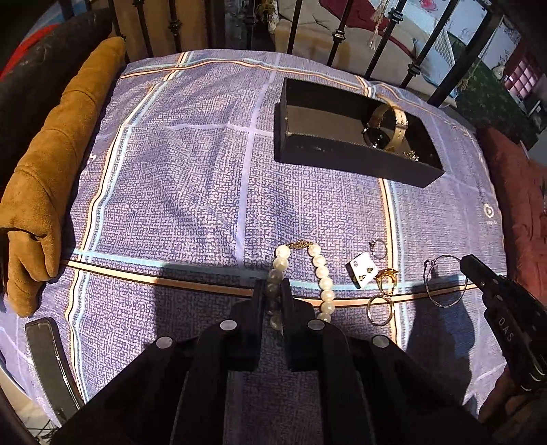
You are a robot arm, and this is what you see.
[INFO] sensor-to-small white earring card at <360, 270> distance (inches): 6.8
[INFO] deeper of point <260, 70> and the purple checked cloth at <191, 164>: point <260, 70>
[INFO] depth of point <315, 102> (inches): 8.6
[INFO] the small white earring card at <360, 270> to point <260, 70> dist (inches): 11.7
[INFO] point <323, 184> depth (from camera) (inches): 7.7
[INFO] point <385, 169> camera depth (inches): 7.8
[INFO] point <279, 240> observed depth (inches): 6.7
